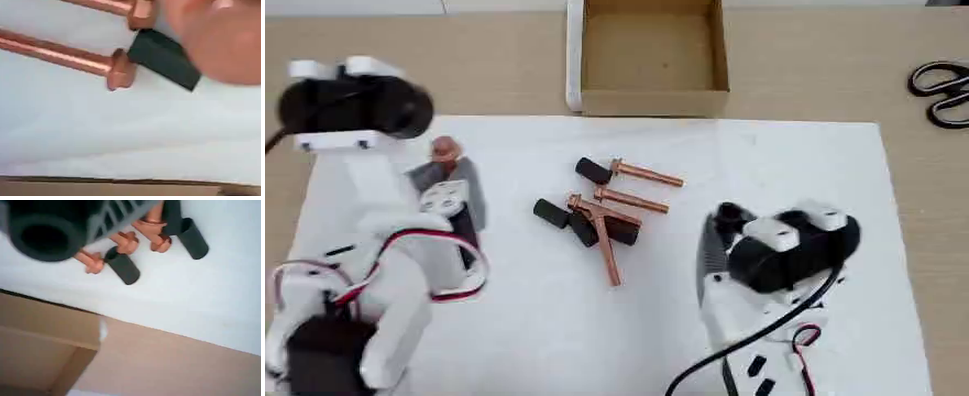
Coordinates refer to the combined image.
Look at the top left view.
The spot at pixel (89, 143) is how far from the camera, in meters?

approximately 0.334 m

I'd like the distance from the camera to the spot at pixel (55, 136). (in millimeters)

approximately 337 mm

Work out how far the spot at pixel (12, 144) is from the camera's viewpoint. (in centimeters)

approximately 34.1 cm

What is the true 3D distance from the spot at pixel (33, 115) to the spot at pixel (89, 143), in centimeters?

approximately 5.6 cm

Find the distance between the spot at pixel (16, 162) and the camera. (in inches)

approximately 13.4 in

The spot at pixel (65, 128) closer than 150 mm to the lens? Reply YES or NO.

NO

